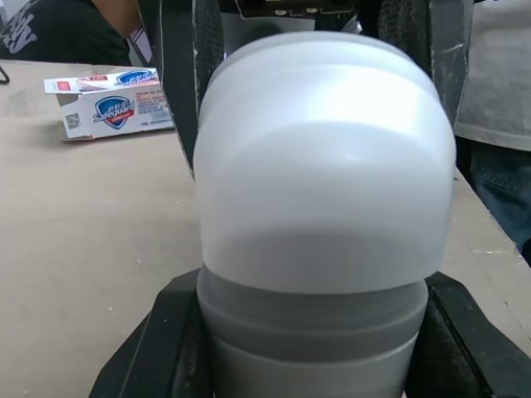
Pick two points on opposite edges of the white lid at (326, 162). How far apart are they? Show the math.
Actual size ≈ 3.9 cm
Edges: (194, 162), (453, 162)
Apparent size = 453 − 194 = 259 px
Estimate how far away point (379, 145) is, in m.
0.056
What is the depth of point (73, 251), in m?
0.203
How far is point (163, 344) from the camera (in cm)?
6.5
